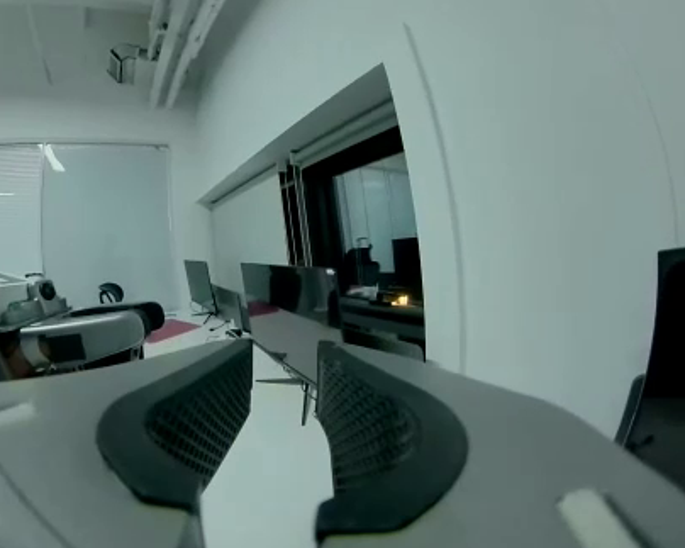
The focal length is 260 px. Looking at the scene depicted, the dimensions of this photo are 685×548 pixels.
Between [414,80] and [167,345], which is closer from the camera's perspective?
[414,80]

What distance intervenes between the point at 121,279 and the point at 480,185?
2565 millimetres

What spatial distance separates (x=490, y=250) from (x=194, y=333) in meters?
1.657

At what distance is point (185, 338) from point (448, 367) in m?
1.458

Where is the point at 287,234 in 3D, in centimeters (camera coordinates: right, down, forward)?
(-30.4, -21.4, 138.5)

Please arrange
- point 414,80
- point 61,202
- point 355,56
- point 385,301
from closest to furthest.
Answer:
1. point 414,80
2. point 355,56
3. point 385,301
4. point 61,202

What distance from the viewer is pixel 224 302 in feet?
5.442

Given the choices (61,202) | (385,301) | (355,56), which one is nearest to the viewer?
(355,56)

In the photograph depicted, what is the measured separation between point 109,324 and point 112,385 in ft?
0.446

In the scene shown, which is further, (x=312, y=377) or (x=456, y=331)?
(x=312, y=377)

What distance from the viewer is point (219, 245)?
7.223ft

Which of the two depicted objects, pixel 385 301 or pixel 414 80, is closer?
pixel 414 80

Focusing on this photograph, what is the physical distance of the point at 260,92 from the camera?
1081 millimetres

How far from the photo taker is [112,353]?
0.141 m

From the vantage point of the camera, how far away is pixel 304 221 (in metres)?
1.298

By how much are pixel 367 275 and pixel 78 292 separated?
91.69 inches

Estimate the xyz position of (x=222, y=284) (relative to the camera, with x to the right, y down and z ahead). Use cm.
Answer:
(-111.7, 12.5, 225.9)

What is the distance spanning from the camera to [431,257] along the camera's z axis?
65.6cm

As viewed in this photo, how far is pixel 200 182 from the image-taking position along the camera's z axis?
1.960m

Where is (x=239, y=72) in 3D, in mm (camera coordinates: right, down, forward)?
(-609, -1269, 1204)

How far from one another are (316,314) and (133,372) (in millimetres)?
618

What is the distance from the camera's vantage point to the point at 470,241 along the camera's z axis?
598mm

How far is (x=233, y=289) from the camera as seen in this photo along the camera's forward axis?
6.816ft
